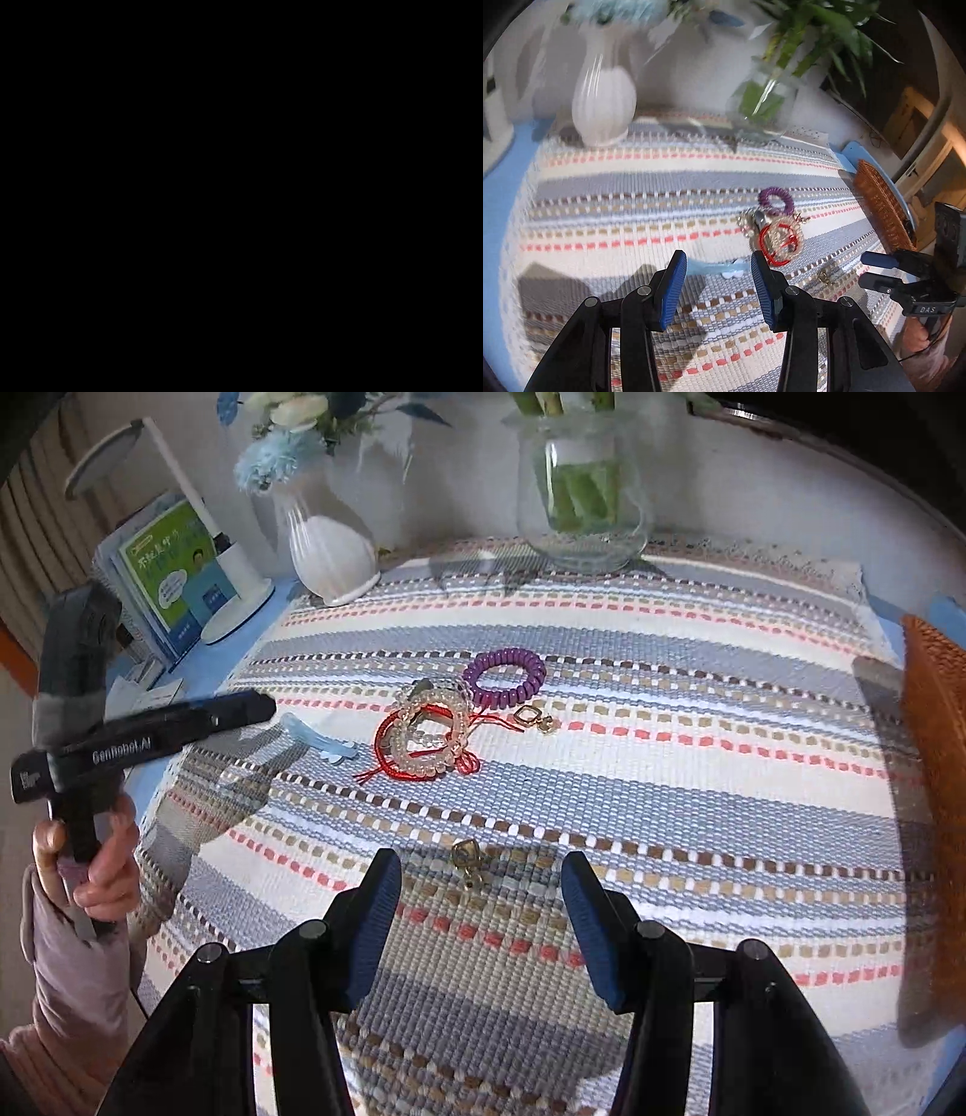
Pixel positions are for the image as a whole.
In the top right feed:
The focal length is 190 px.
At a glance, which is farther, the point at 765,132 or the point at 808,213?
the point at 765,132

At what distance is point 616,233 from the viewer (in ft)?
0.520

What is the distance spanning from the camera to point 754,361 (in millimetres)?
123

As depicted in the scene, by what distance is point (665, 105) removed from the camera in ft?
1.066

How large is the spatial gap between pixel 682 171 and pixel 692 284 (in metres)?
0.144

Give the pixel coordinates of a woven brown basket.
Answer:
(885, 208)

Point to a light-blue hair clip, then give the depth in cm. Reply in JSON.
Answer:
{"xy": [718, 267], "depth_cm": 17.3}

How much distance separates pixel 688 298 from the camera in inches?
5.75

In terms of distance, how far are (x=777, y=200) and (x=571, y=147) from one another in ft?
1.041

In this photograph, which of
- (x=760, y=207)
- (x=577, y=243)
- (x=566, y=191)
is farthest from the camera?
(x=760, y=207)

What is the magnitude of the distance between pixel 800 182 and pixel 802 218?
3.36 inches

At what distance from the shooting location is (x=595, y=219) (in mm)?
157

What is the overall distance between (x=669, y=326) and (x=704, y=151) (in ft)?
0.781

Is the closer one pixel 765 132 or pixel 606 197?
pixel 606 197

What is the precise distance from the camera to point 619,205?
0.177 metres

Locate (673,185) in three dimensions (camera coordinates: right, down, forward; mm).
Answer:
(-56, -24, 216)

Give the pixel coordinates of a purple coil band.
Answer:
(775, 201)

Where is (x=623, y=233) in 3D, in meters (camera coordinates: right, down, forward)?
(-0.094, 0.026, 0.161)

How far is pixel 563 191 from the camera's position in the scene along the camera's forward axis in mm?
158

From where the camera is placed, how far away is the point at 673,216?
0.628 ft
